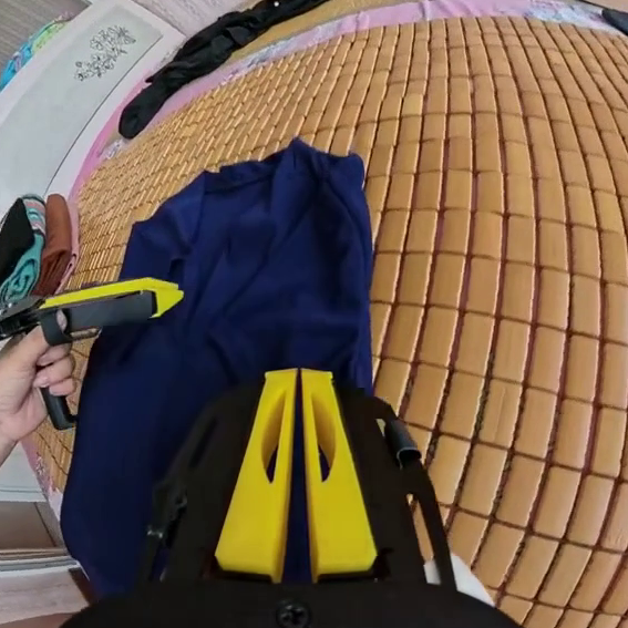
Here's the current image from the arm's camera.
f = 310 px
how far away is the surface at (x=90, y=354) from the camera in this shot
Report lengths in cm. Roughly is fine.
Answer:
About 41 cm
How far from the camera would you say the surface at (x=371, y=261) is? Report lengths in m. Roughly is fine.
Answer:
About 0.25 m
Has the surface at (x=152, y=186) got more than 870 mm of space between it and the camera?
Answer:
No
